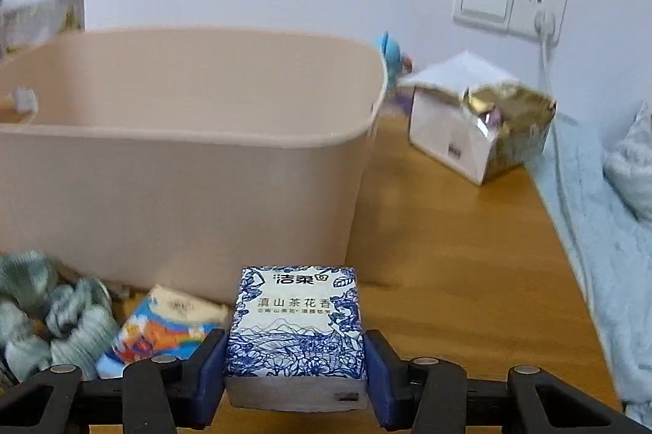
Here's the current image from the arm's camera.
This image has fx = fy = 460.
Would cropping away the left half of this picture keep the part of the light blue cloth at (628, 233) in view?

yes

Which way should the camera pan to push the light blue cloth at (628, 233) further from the centre of the view, left or right?

left

Compared with the tub at (153, 172), is the blue-and-white tissue pack the object that calls for a wider grip from the robot hand?

no

If the length of the tub at (153, 172) is found by multiplying the length of the blue-and-white tissue pack by some factor, would a factor bigger than 1 be wrong?

no

